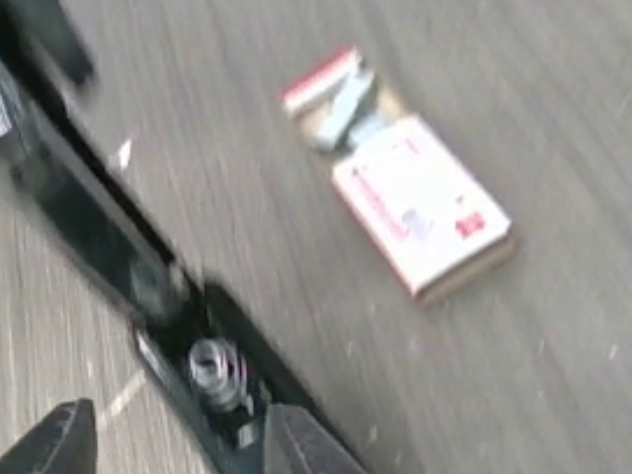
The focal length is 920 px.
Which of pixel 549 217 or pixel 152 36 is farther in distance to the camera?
pixel 152 36

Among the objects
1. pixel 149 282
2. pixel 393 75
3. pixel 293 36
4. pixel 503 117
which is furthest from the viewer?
pixel 293 36

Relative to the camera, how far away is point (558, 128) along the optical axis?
346mm

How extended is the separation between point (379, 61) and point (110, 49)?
6.30 inches

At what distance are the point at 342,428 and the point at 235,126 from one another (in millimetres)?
160

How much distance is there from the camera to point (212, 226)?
384mm

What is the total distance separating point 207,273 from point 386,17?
0.14m

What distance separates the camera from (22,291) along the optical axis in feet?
1.34

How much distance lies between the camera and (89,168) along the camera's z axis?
7.13 inches

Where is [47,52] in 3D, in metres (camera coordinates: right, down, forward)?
(-0.048, -0.033, 0.161)

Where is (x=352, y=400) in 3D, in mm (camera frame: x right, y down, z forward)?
(12, 56, 315)

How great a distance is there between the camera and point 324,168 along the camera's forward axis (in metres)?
0.38

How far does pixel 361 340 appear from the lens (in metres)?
0.33

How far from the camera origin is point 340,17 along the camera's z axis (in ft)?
1.40

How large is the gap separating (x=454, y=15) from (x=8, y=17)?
27.0cm

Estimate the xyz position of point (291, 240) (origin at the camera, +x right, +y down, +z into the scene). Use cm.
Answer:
(-1.0, 0.2, 36.4)

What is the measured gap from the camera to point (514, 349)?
0.30 m

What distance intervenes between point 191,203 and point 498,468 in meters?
0.18

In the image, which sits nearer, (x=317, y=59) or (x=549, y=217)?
(x=549, y=217)

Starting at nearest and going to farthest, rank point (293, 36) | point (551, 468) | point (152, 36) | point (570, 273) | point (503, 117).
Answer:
1. point (551, 468)
2. point (570, 273)
3. point (503, 117)
4. point (293, 36)
5. point (152, 36)

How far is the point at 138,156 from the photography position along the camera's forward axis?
427mm

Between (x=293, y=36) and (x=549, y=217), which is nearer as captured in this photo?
(x=549, y=217)

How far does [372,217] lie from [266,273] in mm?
50
